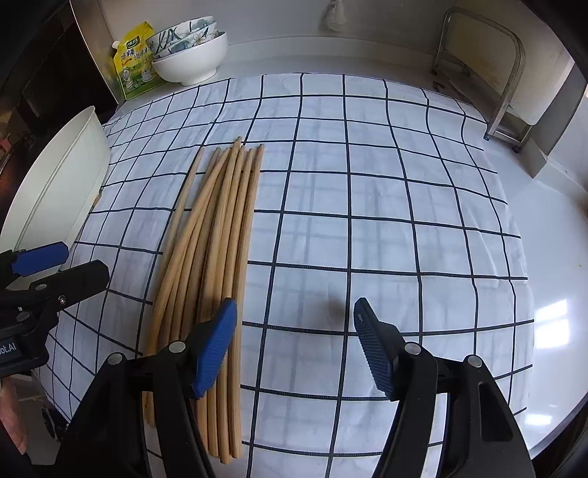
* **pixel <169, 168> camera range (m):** 0.185
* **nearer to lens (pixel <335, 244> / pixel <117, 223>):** pixel <335, 244>
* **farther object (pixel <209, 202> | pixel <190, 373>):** pixel <209, 202>
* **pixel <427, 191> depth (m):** 0.153
